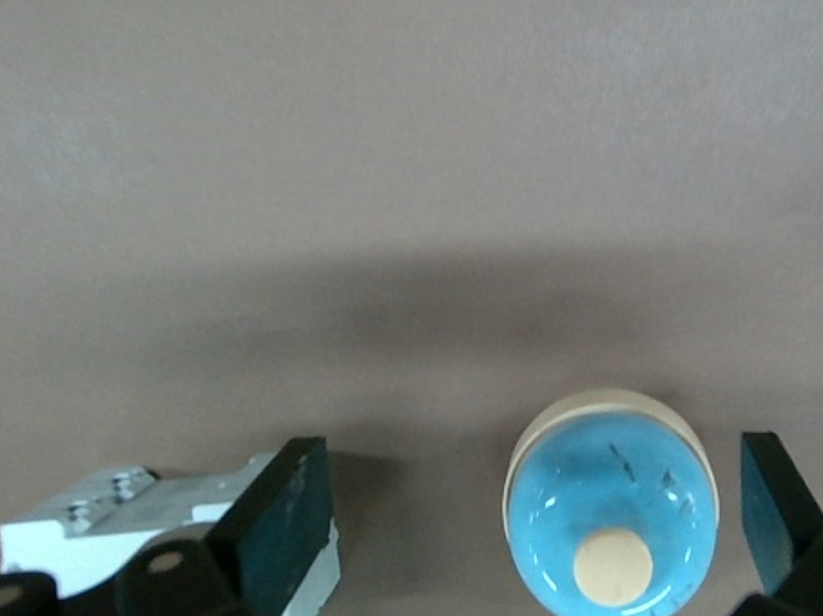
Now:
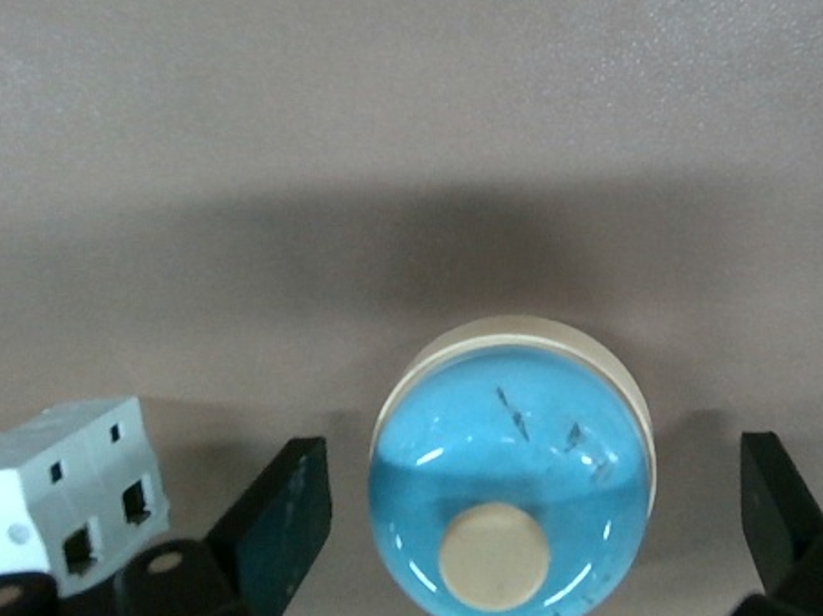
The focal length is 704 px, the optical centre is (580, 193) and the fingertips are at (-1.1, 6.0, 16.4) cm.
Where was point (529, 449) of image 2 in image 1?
[635, 488]
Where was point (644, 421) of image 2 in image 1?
[709, 470]
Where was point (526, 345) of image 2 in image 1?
[626, 412]
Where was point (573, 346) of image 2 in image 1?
[659, 414]
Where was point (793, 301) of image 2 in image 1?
[818, 377]
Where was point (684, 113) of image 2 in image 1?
[739, 236]
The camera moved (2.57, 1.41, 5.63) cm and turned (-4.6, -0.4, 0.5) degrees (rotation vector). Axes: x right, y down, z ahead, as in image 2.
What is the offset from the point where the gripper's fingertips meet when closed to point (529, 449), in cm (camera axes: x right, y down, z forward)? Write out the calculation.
Same point in image 1: (635, 488)
Lens distortion: small
Corrected for the turn = (635, 488) rotated by (4.6, 0.4, -0.5) degrees = (641, 423)
Shift in x = 641 - 529 = 112 px
Pixels from centre = 641 - 580 = 61 px
Depth = (focal length * move right - pixels from centre * move ahead) / shift = (704 * 2.57 - 61 * 5.63) / 112 = (1809.28 - 343.43) / 112 = 1465.85 / 112 = 13.1 cm
Right of the camera = (x - centre x) * depth / focal length = (529 - 580) * 13.1 / 704 = -0.9 cm
Down from the camera = (y - centre y) * depth / focal length = (449 - 193) * 13.1 / 704 = 4.8 cm
Offset = (right, down, depth) - fingertips = (-0.9, 4.8, 13.1) - (-1.1, 6.0, 16.4) = (0.2, -1.2, -3.3) cm
Would the fingertips close on that exact spot? maybe
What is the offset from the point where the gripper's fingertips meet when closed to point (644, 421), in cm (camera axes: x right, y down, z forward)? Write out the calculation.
Same point in image 1: (709, 470)
Lens distortion: small
Corrected for the turn = (709, 470) rotated by (4.6, 0.4, -0.5) degrees = (713, 406)
Shift in x = 713 - 644 = 69 px
Pixels from centre = 713 - 580 = 133 px
Depth = (focal length * move right - pixels from centre * move ahead) / shift = (704 * 2.57 - 133 * 5.63) / 69 = (1809.28 - 748.79) / 69 = 1060.49 / 69 = 15.4 cm
Right of the camera = (x - centre x) * depth / focal length = (644 - 580) * 15.4 / 704 = 1.4 cm
Down from the camera = (y - centre y) * depth / focal length = (421 - 193) * 15.4 / 704 = 5.0 cm
Offset = (right, down, depth) - fingertips = (1.4, 5.0, 15.4) - (-1.1, 6.0, 16.4) = (2.5, -1.0, -1.0) cm
Would the fingertips close on that exact spot? maybe
